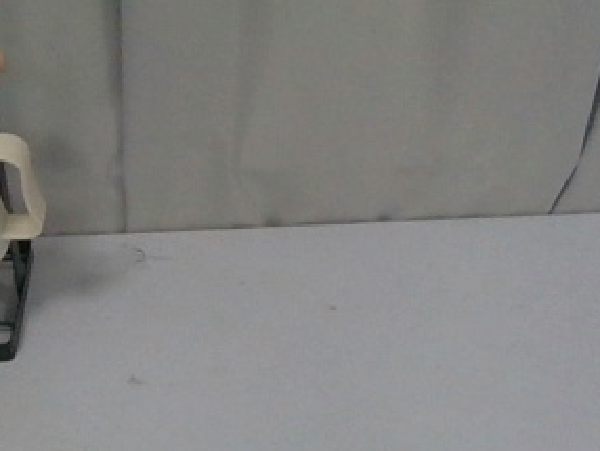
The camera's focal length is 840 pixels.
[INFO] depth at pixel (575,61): 60.6 cm
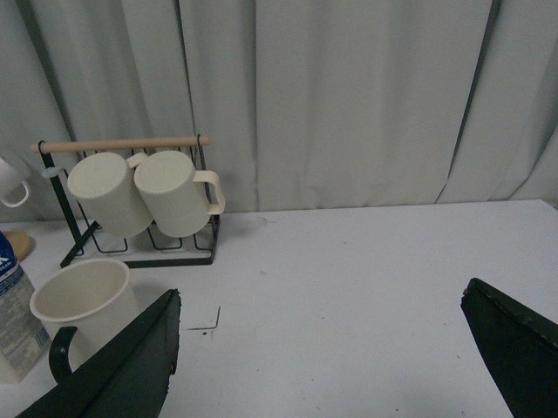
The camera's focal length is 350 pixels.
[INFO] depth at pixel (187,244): 55.7 cm
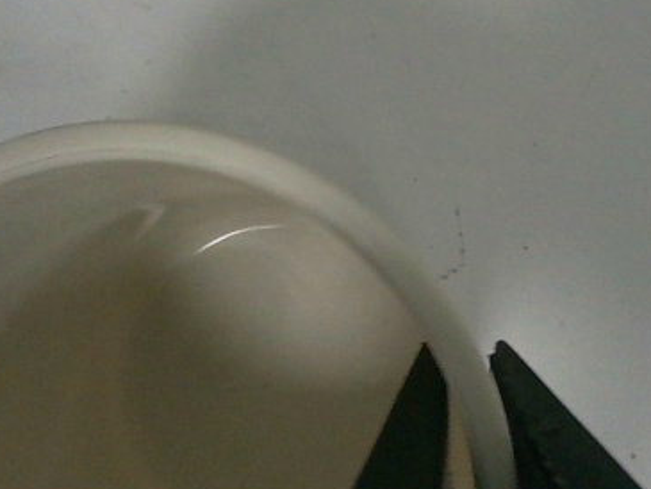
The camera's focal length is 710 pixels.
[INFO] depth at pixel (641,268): 15.9 cm
